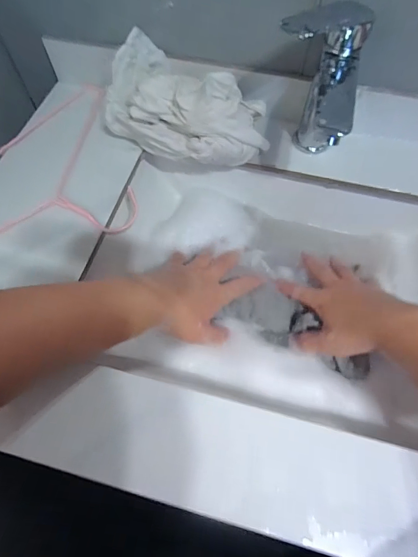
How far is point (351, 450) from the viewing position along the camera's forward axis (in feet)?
0.996

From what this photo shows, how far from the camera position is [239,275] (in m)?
0.455

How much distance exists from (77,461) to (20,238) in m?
0.253

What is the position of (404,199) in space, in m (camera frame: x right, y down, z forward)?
(0.257, -0.104, 0.449)

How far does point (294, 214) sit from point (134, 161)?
0.819ft

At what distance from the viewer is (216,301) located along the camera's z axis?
422 millimetres

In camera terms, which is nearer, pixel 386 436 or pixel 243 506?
pixel 243 506

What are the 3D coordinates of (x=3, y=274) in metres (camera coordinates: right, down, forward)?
(-0.235, -0.004, 0.391)

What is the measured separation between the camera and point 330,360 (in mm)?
422

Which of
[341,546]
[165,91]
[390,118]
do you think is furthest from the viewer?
[390,118]

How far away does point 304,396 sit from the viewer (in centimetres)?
38.3

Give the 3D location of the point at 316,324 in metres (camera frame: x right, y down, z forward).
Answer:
(0.130, 0.055, 0.413)

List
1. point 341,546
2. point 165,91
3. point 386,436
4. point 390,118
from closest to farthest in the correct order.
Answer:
1. point 341,546
2. point 386,436
3. point 165,91
4. point 390,118

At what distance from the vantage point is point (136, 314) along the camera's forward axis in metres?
0.321

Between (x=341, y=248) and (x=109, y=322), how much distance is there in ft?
1.174

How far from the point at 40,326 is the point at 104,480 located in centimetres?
13.7

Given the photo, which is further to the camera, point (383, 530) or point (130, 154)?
point (130, 154)

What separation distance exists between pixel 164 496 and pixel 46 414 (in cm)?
12.8

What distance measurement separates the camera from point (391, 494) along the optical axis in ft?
0.939

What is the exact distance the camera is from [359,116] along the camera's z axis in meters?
0.451

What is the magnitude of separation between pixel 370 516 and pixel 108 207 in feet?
1.340

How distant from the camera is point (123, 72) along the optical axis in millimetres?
437

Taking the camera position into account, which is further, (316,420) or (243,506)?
(316,420)
